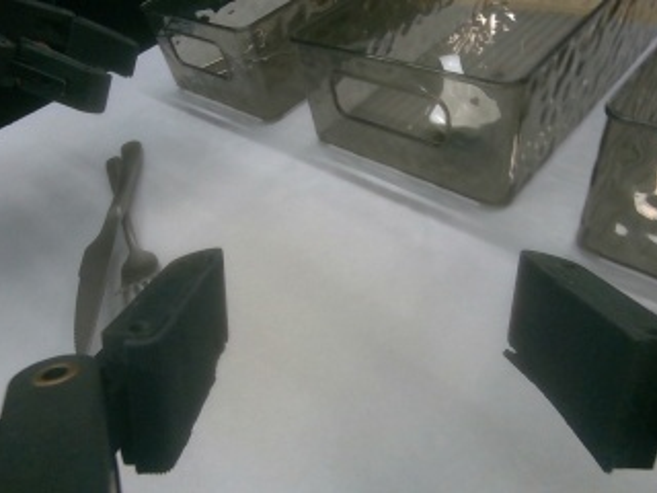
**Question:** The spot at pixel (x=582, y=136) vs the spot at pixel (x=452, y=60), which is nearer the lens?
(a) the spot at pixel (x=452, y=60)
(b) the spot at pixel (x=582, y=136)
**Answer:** b

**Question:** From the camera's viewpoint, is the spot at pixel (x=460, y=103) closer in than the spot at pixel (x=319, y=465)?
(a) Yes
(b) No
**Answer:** b

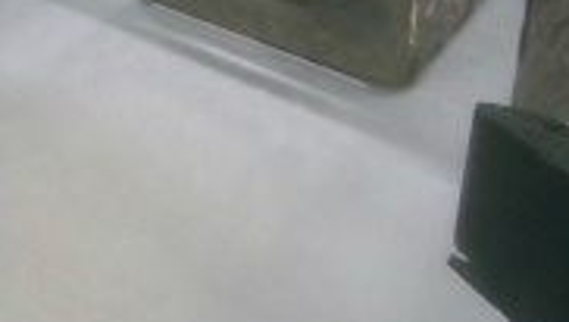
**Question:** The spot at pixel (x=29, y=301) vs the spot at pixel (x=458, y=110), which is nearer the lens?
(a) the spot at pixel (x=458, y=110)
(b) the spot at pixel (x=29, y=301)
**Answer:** b

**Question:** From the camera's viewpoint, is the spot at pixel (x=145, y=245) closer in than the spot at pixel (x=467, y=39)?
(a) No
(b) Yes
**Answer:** b

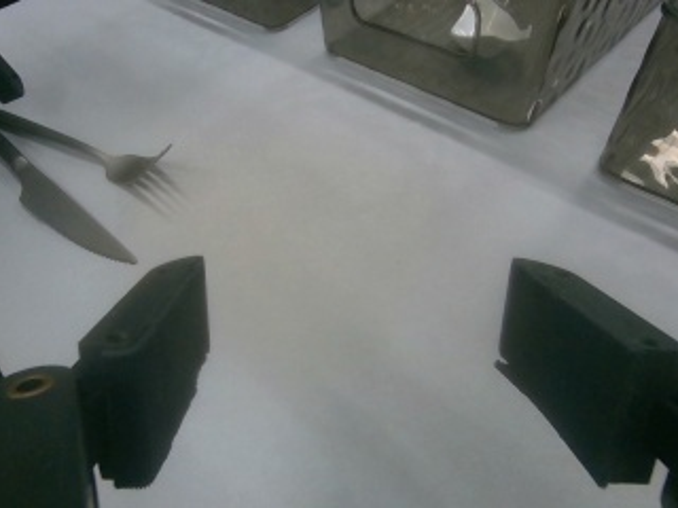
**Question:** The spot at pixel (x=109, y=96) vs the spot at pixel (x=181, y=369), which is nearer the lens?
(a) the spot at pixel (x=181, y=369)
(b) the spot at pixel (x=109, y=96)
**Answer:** a

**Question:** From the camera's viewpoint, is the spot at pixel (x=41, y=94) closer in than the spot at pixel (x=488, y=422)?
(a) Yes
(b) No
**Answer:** b

